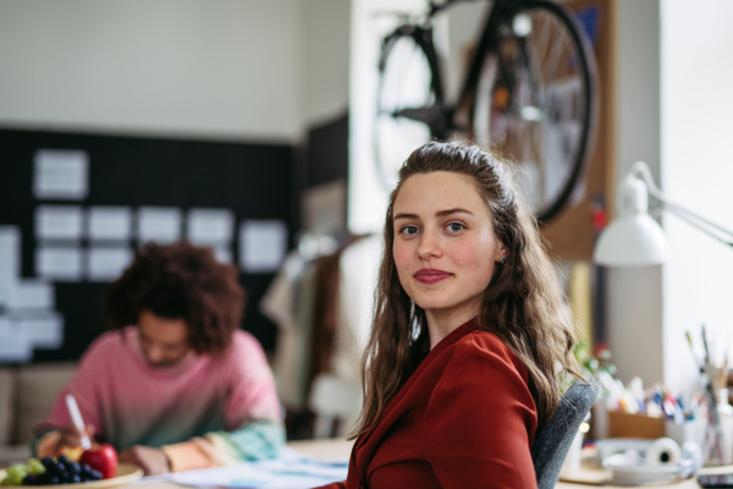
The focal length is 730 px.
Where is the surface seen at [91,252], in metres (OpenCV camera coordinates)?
(-1.80, 0.05, 4.77)

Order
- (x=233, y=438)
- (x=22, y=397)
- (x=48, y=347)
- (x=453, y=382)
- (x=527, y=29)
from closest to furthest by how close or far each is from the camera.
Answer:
(x=453, y=382)
(x=233, y=438)
(x=527, y=29)
(x=22, y=397)
(x=48, y=347)

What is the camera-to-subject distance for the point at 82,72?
4.80 metres

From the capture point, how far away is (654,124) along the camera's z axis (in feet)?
7.27

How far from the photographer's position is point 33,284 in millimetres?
4641

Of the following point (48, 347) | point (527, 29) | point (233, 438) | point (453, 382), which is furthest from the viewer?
point (48, 347)

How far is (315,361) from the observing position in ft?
12.6

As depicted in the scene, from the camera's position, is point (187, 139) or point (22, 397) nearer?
point (22, 397)

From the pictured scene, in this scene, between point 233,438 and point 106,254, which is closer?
point 233,438

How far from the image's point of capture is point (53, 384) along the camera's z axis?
3990mm

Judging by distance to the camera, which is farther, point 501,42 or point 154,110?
point 154,110

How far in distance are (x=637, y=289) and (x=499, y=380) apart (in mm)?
1408

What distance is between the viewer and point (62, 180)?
4734 millimetres

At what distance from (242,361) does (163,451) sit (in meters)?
0.51

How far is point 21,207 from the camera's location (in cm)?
465

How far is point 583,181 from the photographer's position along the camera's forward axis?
8.00 feet

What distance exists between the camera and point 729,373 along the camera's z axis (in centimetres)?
212

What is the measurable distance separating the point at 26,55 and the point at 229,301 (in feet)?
10.5

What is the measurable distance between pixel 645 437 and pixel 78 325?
3816 mm

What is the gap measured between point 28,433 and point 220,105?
246 centimetres

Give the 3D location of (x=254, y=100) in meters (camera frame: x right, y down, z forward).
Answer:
(-0.79, -1.02, 5.19)

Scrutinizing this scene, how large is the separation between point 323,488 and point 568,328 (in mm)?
567

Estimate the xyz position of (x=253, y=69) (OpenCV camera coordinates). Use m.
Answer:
(-0.80, -1.24, 5.19)
